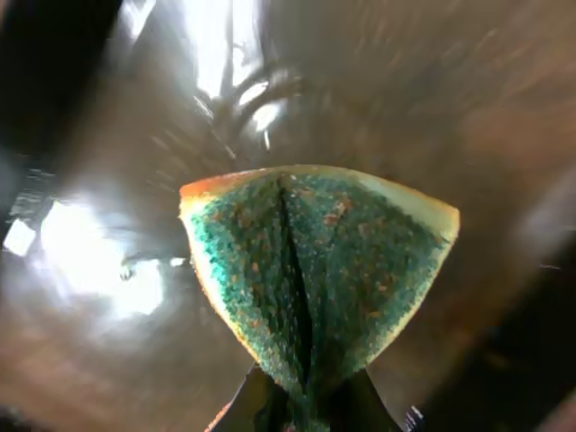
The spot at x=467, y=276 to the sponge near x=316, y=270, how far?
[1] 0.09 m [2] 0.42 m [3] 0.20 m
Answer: [1]
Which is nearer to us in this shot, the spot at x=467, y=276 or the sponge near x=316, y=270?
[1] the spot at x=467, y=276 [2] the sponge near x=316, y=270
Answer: [2]
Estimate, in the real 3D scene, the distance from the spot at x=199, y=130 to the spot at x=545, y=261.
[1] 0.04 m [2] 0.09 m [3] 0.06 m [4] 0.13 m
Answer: [4]
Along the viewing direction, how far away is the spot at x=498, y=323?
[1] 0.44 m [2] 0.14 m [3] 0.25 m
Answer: [2]
